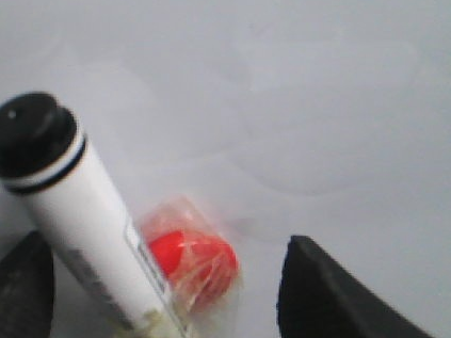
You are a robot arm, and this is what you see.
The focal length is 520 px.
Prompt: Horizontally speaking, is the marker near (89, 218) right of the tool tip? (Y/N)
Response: N

